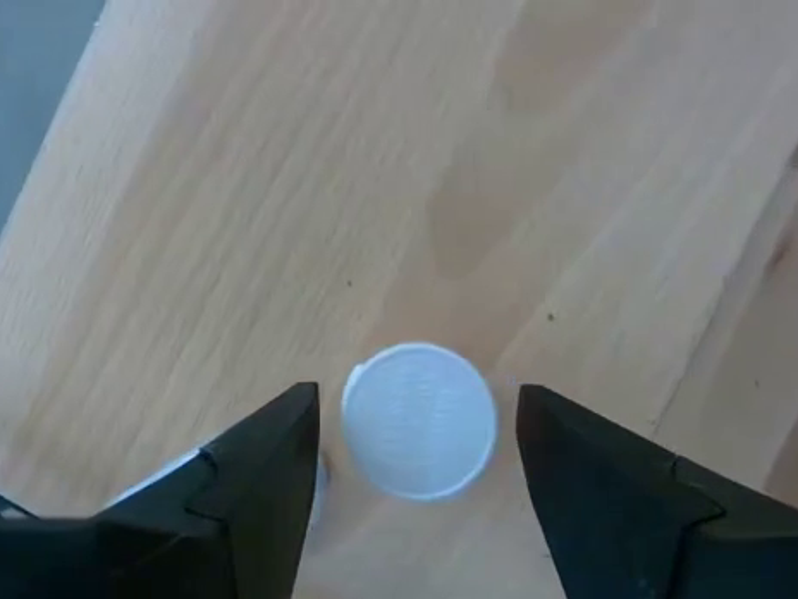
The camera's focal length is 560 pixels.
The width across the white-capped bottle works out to 25 millimetres.
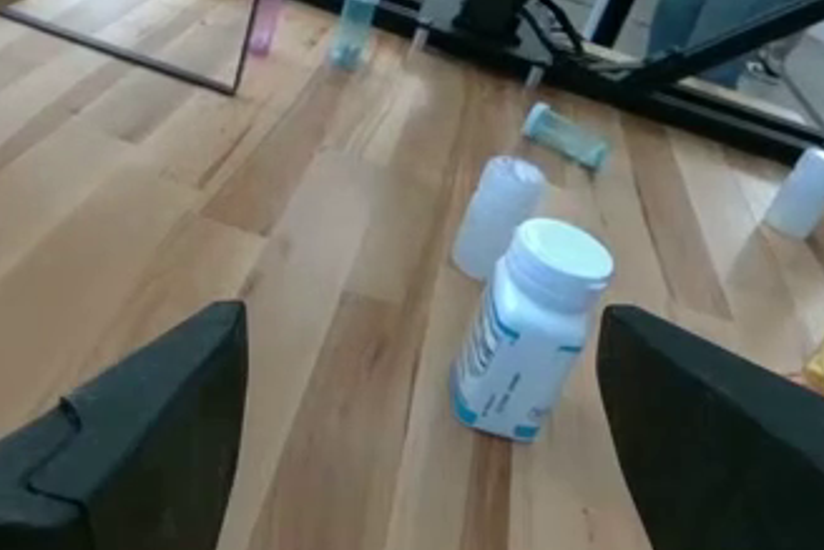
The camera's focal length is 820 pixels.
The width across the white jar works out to 40 millimetres.
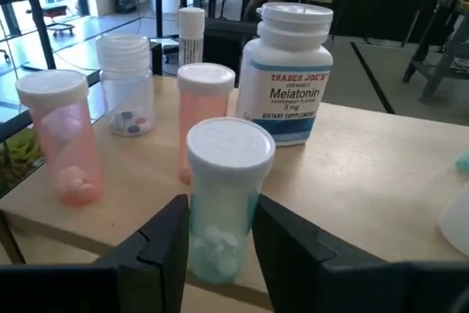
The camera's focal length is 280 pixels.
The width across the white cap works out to 26 millimetres.
